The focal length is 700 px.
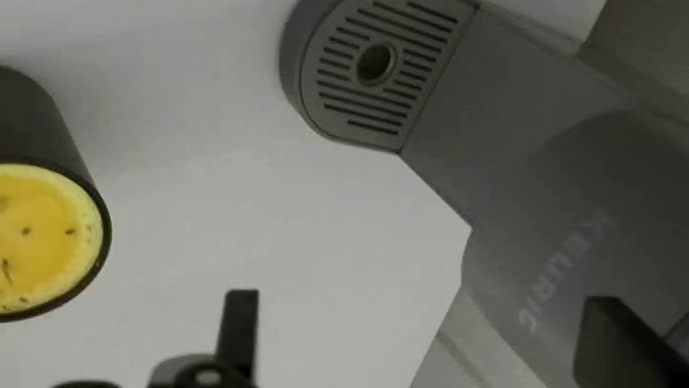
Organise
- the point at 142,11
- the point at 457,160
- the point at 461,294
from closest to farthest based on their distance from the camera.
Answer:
the point at 142,11, the point at 457,160, the point at 461,294

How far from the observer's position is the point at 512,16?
46.0cm

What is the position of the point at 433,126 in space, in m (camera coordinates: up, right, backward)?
(0.042, 0.056, -0.458)

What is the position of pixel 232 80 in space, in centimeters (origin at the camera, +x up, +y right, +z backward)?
(6.8, -6.8, -42.8)

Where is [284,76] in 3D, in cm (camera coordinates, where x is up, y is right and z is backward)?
(7.0, -3.6, -43.0)

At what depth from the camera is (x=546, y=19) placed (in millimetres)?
522

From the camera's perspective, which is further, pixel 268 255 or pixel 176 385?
pixel 268 255

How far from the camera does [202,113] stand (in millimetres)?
430

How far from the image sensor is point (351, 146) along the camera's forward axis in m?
0.504

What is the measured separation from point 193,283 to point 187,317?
33mm

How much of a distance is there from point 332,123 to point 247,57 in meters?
0.066

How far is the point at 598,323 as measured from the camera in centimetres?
15.9

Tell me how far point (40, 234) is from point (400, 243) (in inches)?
13.08

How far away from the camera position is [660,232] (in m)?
0.242

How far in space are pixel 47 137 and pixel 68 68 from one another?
7.1cm

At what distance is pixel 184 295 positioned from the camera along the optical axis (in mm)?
507

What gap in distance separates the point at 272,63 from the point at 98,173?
125mm

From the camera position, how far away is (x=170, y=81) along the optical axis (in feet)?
1.339

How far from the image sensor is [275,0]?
41.3cm

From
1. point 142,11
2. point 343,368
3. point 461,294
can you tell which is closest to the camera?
point 142,11

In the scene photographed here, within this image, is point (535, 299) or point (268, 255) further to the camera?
point (268, 255)

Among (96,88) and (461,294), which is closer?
(96,88)
